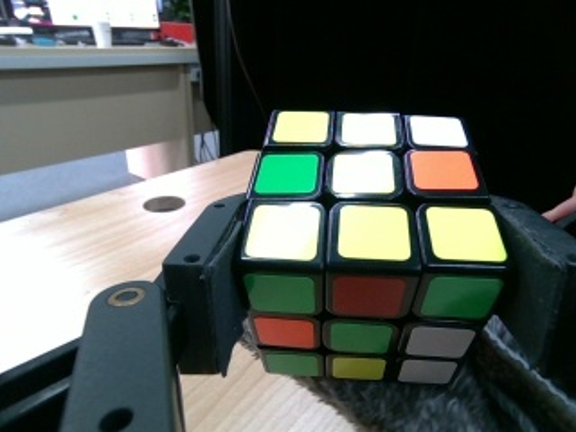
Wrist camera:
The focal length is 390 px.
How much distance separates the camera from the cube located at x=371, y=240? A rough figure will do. 8 cm
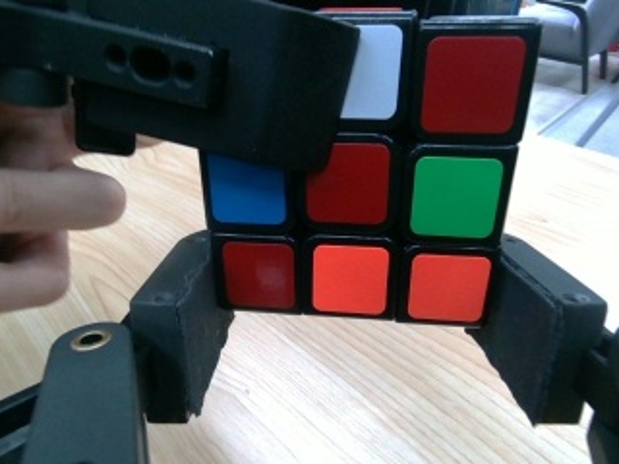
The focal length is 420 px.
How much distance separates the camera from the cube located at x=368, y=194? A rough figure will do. 9 cm
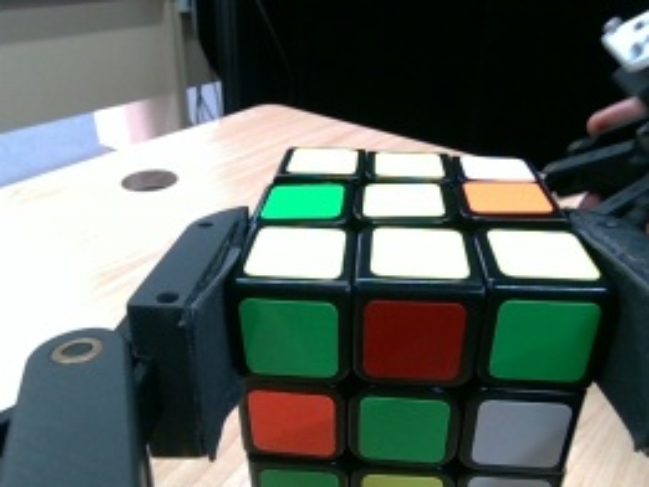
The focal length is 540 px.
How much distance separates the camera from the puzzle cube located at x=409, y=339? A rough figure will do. 8 cm
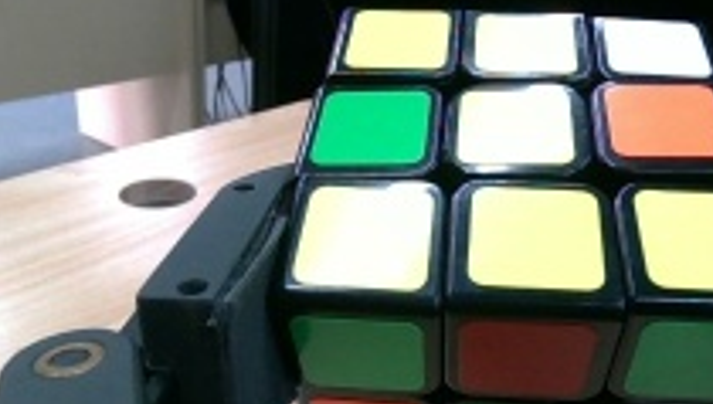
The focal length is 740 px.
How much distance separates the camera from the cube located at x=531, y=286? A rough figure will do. 8 cm
